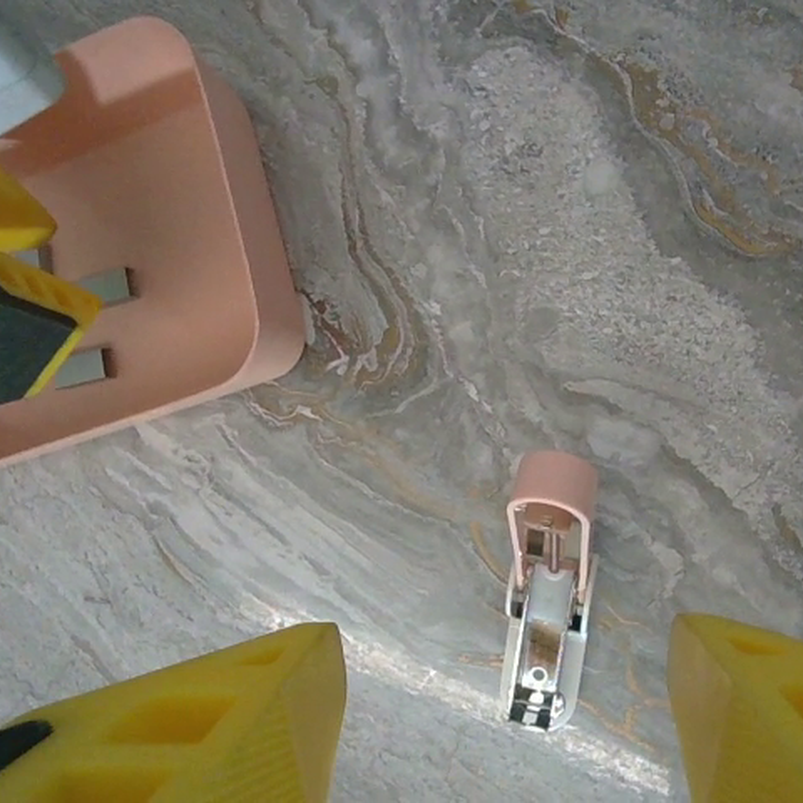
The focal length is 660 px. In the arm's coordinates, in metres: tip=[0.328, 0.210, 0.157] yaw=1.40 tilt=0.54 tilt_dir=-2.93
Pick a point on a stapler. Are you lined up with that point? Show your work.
Stapler: pixel (546, 621)
Where the gripper would land: (577, 545)
Offset right in the image ≈ -0.014 m
Offset up in the image ≈ -0.030 m
Image right, in the arm's axes = (cos(yaw), sin(yaw)) = (cos(1.40), sin(1.40)) = (0.170, 0.985)
Image up, in the arm's axes = (-sin(yaw), cos(yaw)) = (-0.985, 0.170)
Move = offset right × image right + offset up × image up = -0.014 × (0.170, 0.985) + (-0.030) × (-0.985, 0.170) = (0.027, -0.019) m
New position = tip + move = (0.328, 0.210) + (0.027, -0.019) = (0.355, 0.191) m
Distance to move = √(0.027² + (-0.019)²) = 0.033 m
Lined up (within 0.02 m)? 0.033 ≥ 0.02, so no
